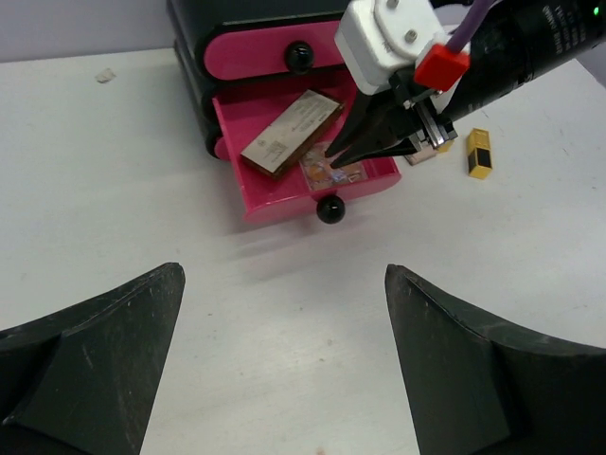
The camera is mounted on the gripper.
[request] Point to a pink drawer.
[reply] <275, 204>
